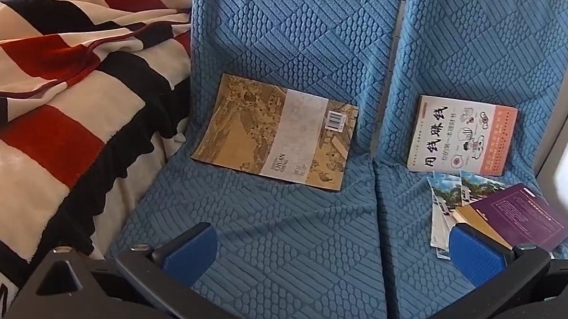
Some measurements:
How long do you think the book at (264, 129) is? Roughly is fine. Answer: 26 cm
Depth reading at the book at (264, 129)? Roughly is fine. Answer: 64 cm
